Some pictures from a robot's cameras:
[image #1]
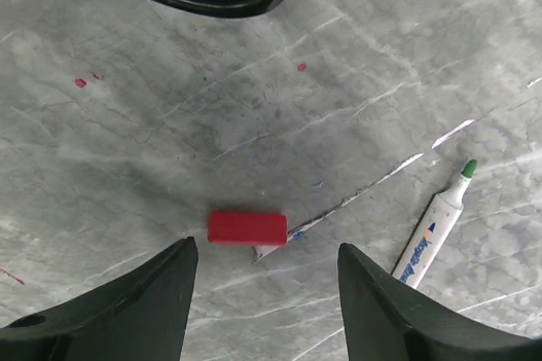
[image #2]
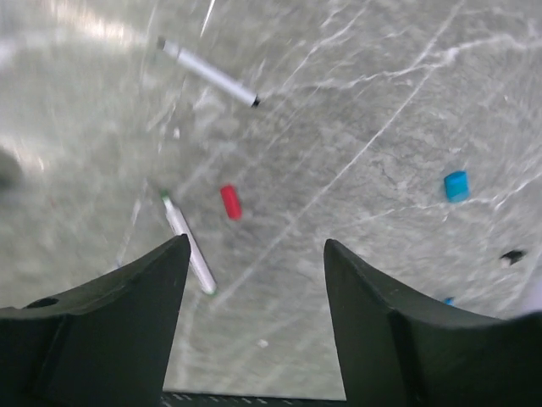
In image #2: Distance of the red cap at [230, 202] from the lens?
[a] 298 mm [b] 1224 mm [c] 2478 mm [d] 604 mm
[a]
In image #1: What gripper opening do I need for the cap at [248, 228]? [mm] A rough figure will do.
13 mm.
